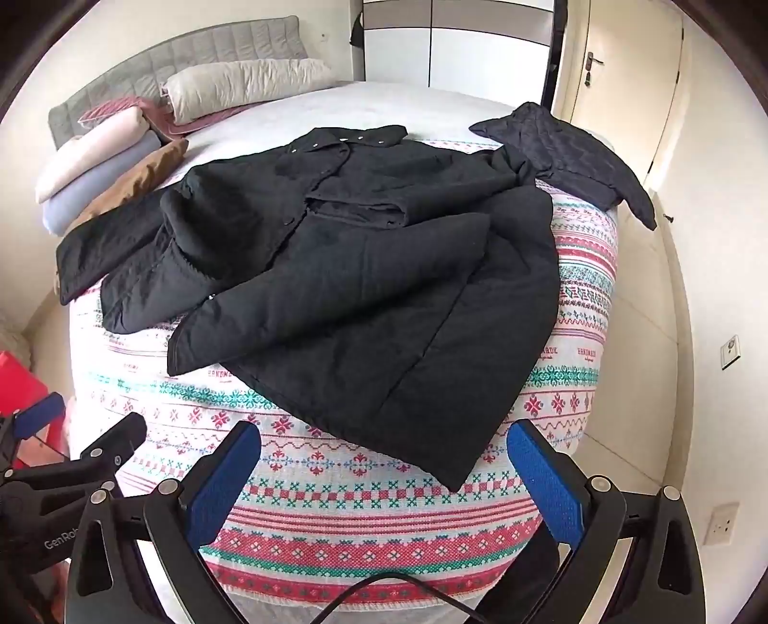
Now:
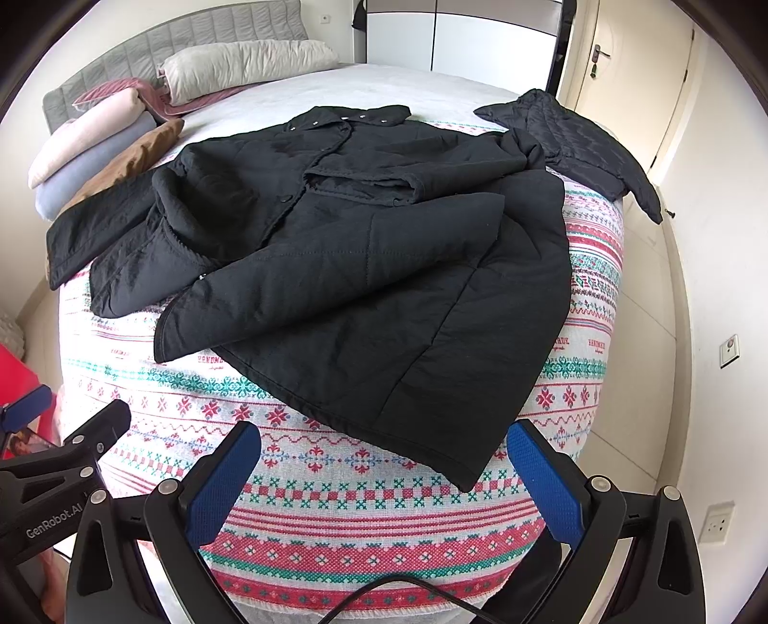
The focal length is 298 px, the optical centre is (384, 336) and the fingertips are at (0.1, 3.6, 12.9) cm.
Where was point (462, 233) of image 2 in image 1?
[449, 252]
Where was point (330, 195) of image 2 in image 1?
[329, 218]
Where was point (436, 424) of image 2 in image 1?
[426, 429]
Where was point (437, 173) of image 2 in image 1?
[425, 196]
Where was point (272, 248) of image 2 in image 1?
[275, 270]
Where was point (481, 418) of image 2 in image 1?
[468, 424]
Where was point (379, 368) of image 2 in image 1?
[374, 379]
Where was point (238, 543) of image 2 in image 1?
[245, 540]
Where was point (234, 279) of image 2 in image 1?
[240, 299]
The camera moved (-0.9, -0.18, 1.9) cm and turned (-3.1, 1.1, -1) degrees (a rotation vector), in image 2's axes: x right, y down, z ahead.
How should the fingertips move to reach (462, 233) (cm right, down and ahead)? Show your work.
Match in image 1: (449, 252)
Lens distortion: too large to triangulate
Estimated depth ~ 22.6 cm
Right of the camera ~ 6.3 cm
Down from the camera ~ -8.4 cm
From the fingertips = (right, down, depth) - fingertips = (6.3, -8.4, 22.6) - (0.1, 3.6, 12.9) = (6.2, -12.0, 9.7) cm
Between the fingers? no
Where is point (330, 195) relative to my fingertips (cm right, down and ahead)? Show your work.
Match in image 1: (329, 218)
Lens distortion: small
Corrected for the turn = (329, 218) rotated by (3.1, -1.1, 1) degrees = (324, 197)
Disparity in x = 324 - 330 = -6 px, too small to triangulate
Estimated depth ~ 30.3 cm
Right of the camera ~ -6.0 cm
Down from the camera ~ -15.8 cm
From the fingertips = (right, down, depth) - fingertips = (-6.0, -15.8, 30.3) - (0.1, 3.6, 12.9) = (-6.1, -19.4, 17.4) cm
Between the fingers? no
